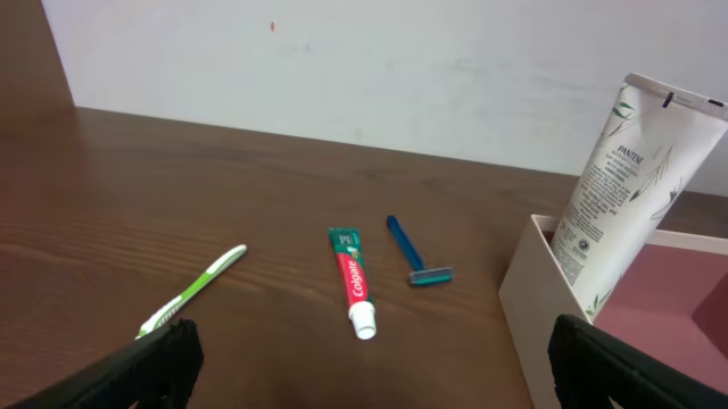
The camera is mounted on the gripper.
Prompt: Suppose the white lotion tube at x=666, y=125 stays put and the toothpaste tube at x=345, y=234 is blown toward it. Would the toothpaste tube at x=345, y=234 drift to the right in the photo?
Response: Yes

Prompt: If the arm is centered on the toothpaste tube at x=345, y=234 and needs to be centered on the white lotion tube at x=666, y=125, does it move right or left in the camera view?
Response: Right

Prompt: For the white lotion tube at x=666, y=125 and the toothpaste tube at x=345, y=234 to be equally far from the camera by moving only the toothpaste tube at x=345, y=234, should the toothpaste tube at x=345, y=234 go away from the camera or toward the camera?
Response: Toward the camera

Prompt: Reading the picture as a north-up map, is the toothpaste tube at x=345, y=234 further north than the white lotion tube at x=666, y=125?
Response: No

